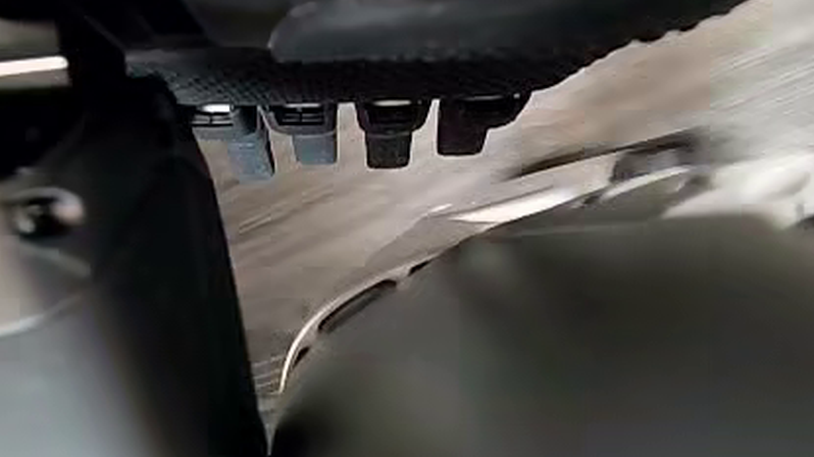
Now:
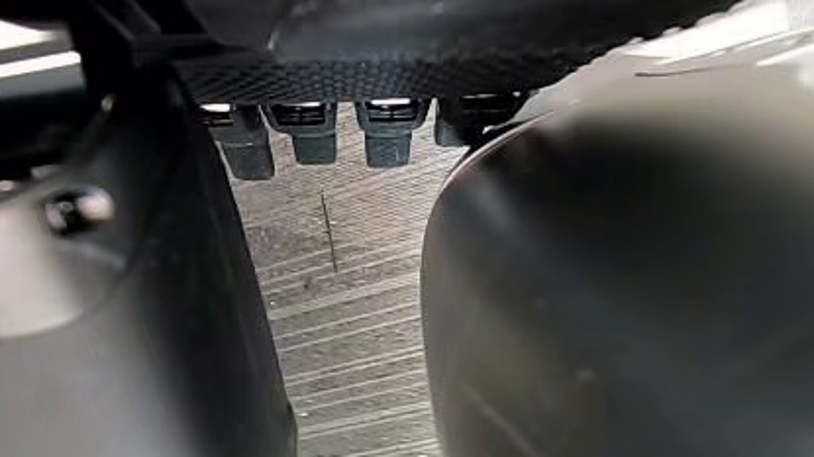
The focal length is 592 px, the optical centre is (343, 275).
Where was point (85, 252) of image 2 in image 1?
moved
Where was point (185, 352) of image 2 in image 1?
on the gripper
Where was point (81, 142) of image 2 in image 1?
on the gripper
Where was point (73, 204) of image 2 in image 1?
on the gripper
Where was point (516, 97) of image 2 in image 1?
on the gripper
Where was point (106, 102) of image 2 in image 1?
on the gripper
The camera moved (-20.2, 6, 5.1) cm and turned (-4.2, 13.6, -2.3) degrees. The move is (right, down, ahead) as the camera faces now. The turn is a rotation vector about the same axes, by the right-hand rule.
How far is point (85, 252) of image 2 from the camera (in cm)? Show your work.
In image 1: it moved, so can't triangulate
Estimated depth ≈ 4.2 cm
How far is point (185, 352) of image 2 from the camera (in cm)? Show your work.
In image 1: it moves with the camera, so can't triangulate
Estimated depth ≈ 5.1 cm
